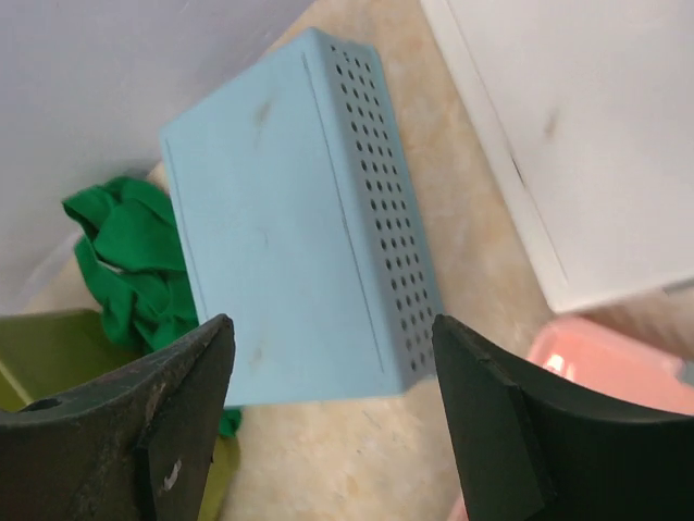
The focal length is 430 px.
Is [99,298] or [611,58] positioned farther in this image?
[99,298]

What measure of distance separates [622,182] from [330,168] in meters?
0.175

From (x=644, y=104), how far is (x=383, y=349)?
0.201 metres

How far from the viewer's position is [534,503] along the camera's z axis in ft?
0.240

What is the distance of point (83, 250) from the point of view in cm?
53.8

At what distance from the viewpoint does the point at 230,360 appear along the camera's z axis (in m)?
0.140

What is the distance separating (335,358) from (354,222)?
100 mm

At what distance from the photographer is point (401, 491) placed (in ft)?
1.279

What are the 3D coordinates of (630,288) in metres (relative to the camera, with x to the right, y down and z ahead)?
(0.146, 0.015, 0.218)

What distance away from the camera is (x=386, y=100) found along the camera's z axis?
0.354 m

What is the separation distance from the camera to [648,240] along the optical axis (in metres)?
0.211

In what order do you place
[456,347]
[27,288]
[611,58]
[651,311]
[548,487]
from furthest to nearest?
[27,288], [651,311], [611,58], [456,347], [548,487]

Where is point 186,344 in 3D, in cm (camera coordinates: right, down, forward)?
(-4.2, 2.2, 11.0)

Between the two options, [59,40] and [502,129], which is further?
[59,40]

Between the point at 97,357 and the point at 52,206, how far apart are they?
0.210 metres

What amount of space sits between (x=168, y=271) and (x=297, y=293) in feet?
0.721

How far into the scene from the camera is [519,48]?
23.4cm

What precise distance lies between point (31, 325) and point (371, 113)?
46.3cm

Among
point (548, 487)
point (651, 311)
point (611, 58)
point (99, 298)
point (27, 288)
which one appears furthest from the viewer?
point (27, 288)

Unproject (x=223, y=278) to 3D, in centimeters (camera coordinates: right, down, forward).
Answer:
(-10.6, 1.6, 36.4)

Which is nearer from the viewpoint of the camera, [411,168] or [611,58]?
[611,58]

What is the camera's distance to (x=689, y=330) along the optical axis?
0.887 feet

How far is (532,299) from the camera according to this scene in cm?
31.7
